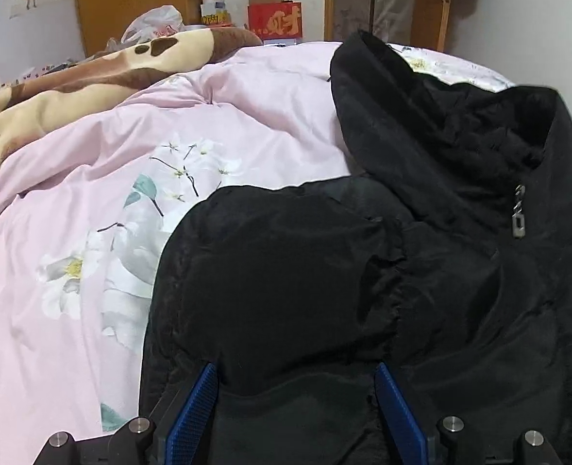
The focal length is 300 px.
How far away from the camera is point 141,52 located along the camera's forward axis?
0.606 metres

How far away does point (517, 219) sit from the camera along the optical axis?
0.608ft

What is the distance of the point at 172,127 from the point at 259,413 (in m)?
0.365

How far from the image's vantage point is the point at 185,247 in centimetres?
12.7

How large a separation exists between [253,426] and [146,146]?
35.8 cm

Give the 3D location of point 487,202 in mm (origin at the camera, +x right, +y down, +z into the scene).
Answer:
(153, -30, 194)

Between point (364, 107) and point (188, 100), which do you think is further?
point (188, 100)

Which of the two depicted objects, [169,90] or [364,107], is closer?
[364,107]

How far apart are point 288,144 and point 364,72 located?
11.5cm

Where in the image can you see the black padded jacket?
(472, 286)

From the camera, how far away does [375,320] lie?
0.110 meters

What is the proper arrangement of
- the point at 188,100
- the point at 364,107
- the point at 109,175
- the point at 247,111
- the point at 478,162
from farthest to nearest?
the point at 188,100, the point at 247,111, the point at 109,175, the point at 364,107, the point at 478,162

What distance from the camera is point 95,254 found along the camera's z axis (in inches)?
7.96

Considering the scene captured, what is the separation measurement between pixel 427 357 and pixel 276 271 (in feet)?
0.240

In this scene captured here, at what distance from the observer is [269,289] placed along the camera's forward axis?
11.2cm

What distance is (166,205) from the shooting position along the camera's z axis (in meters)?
0.242

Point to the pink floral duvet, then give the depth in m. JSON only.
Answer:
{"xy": [59, 248], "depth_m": 0.239}

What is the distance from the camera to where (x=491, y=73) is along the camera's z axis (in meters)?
0.667

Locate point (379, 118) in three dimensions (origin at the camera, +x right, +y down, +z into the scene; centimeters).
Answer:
(7.7, -10.0, 23.7)
